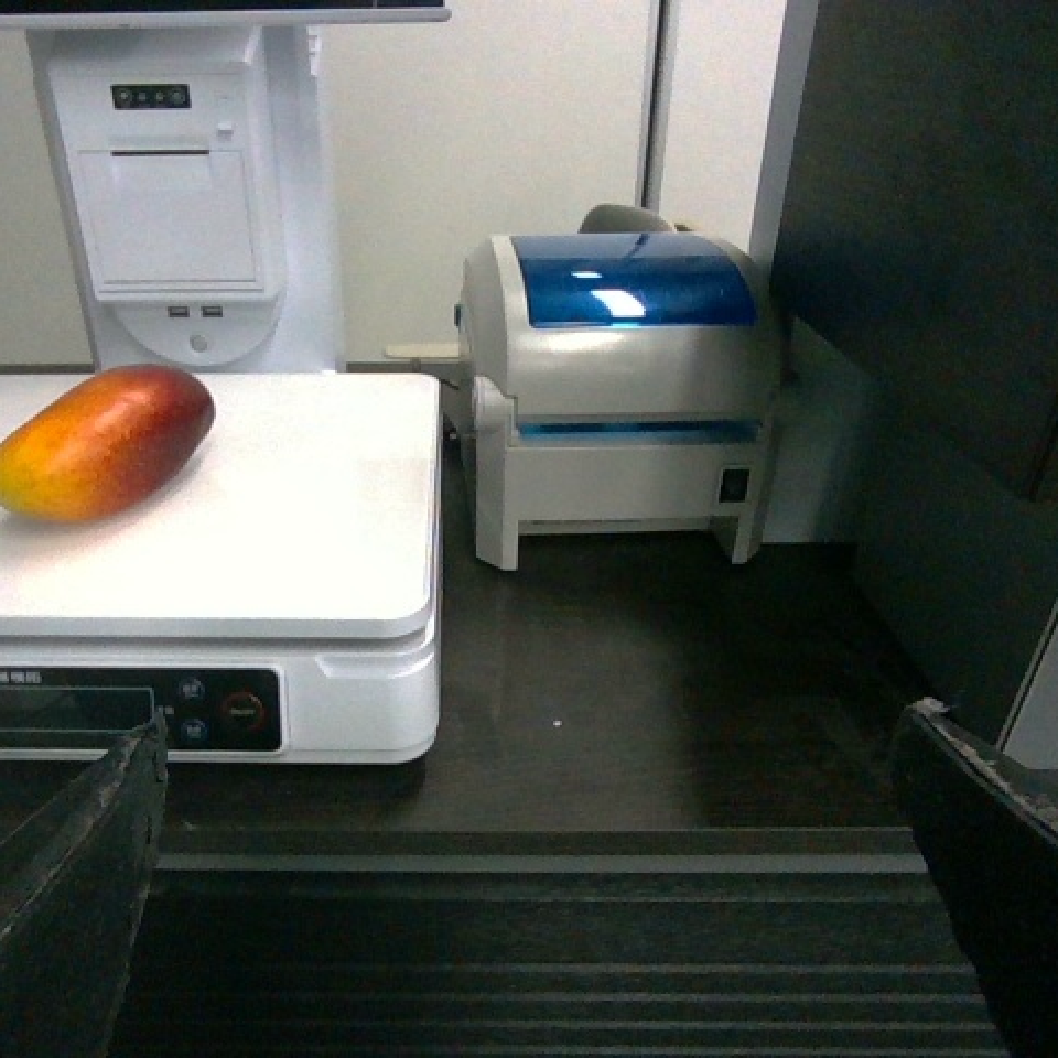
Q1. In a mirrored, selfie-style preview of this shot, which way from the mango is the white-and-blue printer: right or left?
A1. left

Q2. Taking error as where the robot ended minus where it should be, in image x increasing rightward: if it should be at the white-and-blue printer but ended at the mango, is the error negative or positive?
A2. negative

